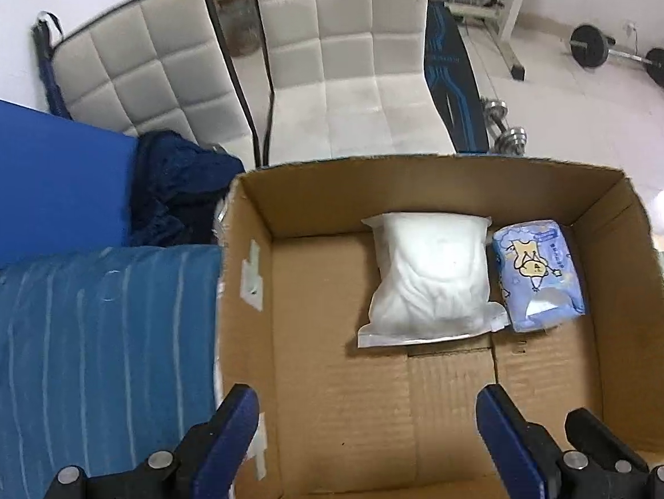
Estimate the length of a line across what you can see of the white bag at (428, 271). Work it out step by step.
True size ≈ 10.4 cm
Endpoints: (425, 213), (433, 341)
Size in the image = √((433 - 425)² + (341 - 213)²) = 128 px
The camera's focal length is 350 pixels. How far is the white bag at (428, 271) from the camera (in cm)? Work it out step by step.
Depth = focal length · true size / size in the image = 350 · 10.4 / 128 = 28.4 cm
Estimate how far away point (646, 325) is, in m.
0.229
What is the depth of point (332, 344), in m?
0.302
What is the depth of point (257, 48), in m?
1.385
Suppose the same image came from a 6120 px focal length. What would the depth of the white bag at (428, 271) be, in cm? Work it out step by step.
Depth = focal length · true size / size in the image = 6120 · 10.4 / 128 = 497.2 cm
